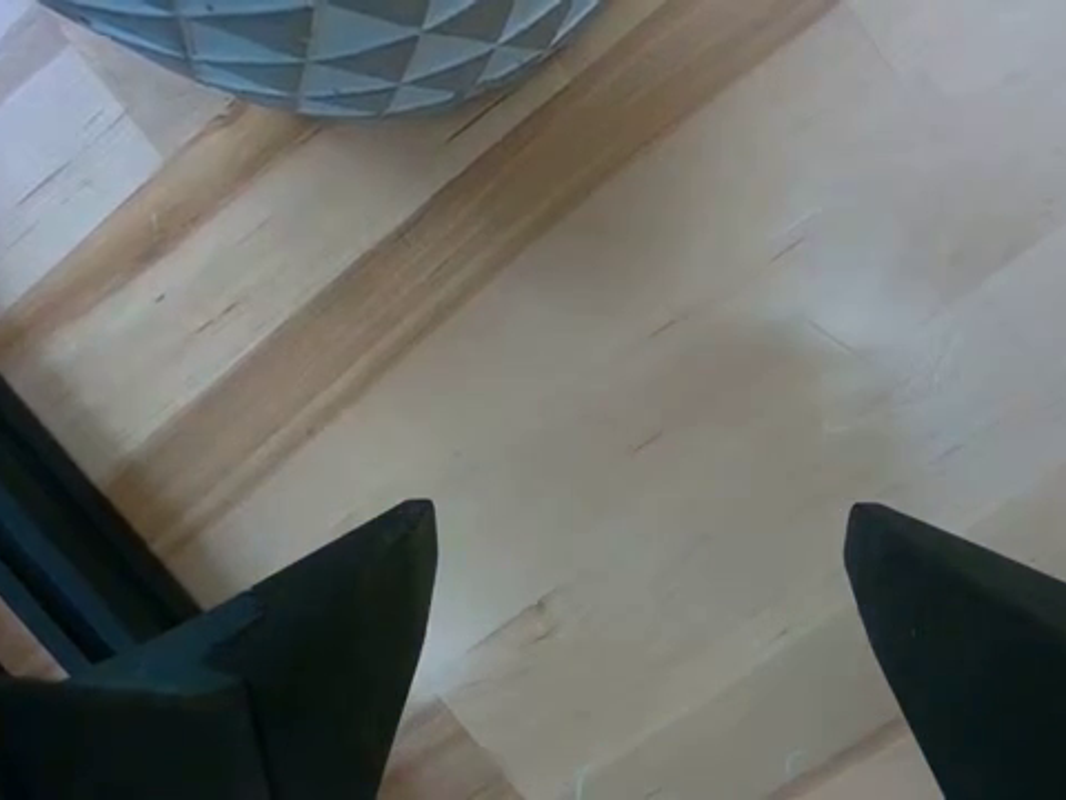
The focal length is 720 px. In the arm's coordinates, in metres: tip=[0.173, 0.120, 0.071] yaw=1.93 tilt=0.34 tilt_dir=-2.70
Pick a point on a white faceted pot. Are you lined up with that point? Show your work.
White faceted pot: at (378, 65)
Going straight down, the gripper lands at: (628, 483)
Error right in the picture ≈ -0.042 m
Error up in the picture ≈ 0.073 m
Picture right, in the arm's axes = (cos(yaw), sin(yaw)) = (cos(1.93), sin(1.93)) = (-0.352, 0.936)
Picture up, in the arm's axes = (-sin(yaw), cos(yaw)) = (-0.936, -0.352)
Move = error right × picture right + error up × picture up = -0.042 × (-0.352, 0.936) + 0.073 × (-0.936, -0.352) = (-0.054, -0.065) m
Goal = tip + move = (0.173, 0.120) + (-0.054, -0.065) = (0.119, 0.055) m
Length of the move = √((-0.054)² + (-0.065)²) = 0.085 m
Lined up (within 0.02 m)? 0.085 ≥ 0.02, so no
